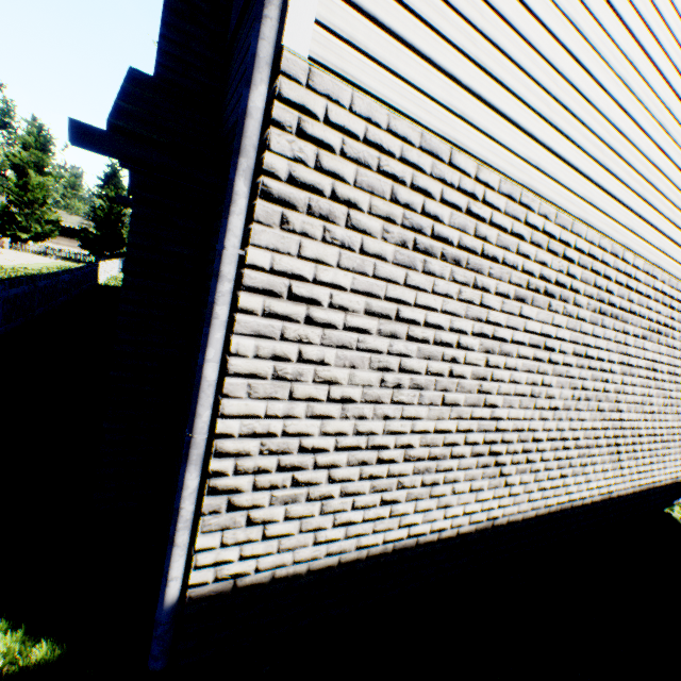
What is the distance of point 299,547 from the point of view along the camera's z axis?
90.7 inches

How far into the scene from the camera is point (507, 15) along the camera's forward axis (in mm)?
2188

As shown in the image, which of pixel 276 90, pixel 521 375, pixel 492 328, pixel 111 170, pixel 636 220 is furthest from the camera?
pixel 111 170

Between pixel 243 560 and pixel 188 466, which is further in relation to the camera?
pixel 243 560

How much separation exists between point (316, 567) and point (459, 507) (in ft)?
4.63

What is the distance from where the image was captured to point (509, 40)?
2240mm

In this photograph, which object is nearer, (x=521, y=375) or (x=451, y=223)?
(x=451, y=223)

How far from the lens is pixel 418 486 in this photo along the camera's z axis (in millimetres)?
2756

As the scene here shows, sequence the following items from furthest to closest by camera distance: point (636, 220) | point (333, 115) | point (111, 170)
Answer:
point (111, 170) > point (636, 220) > point (333, 115)

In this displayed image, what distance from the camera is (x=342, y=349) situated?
2.13m

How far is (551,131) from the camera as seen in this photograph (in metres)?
2.61

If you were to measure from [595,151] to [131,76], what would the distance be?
159 inches

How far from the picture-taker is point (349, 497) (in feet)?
7.95

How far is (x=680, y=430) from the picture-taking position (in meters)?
5.54

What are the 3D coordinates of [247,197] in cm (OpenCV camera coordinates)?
(-48, -73, 174)

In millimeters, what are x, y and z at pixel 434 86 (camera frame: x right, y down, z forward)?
(567, -1527, 2049)

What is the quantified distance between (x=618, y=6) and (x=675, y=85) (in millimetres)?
1235

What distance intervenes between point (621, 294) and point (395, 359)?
303 cm

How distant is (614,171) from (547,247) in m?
1.09

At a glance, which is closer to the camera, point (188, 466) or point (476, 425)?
point (188, 466)

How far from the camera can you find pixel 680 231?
13.2ft

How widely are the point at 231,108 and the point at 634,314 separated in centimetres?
471

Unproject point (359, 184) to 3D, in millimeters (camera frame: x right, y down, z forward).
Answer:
(107, -893, 1951)
